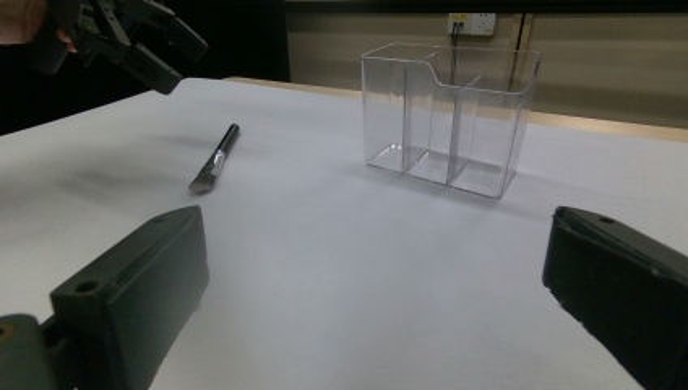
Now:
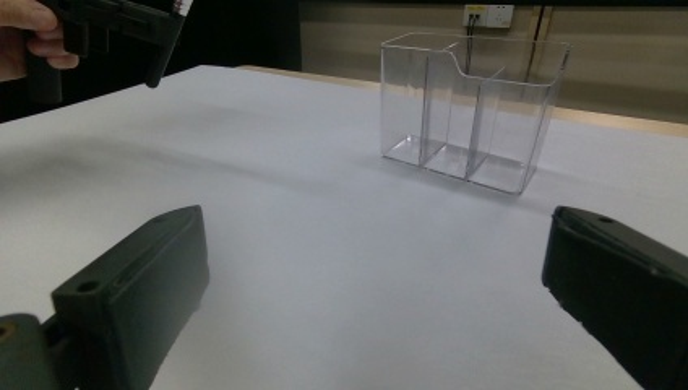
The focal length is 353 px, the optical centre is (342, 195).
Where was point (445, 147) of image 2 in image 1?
[427, 153]
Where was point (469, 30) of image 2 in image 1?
[454, 37]
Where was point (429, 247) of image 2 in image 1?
[412, 252]
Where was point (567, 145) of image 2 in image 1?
[545, 149]
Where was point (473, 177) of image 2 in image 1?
[454, 183]
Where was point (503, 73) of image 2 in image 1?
[481, 81]
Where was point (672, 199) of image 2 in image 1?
[644, 199]
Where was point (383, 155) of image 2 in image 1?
[368, 163]
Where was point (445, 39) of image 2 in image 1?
[424, 50]
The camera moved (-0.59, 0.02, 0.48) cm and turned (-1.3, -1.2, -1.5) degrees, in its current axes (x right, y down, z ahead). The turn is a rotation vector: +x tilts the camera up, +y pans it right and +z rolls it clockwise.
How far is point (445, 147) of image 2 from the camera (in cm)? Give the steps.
Same point in image 1: (427, 153)
Lens distortion: small
Without the rotation = (427, 153) rotated by (1.3, 1.2, 1.5) degrees = (436, 147)
Disparity in x = 436 - 445 = -9 px, too small to triangulate
Depth by eye: about 28.5 cm
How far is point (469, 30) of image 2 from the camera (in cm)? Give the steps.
Same point in image 1: (454, 37)
Lens distortion: small
Without the rotation = (454, 37) rotated by (1.3, 1.2, 1.5) degrees = (468, 29)
Disparity in x = 468 - 469 = -1 px, too small to triangulate
Depth by eye: about 134.9 cm
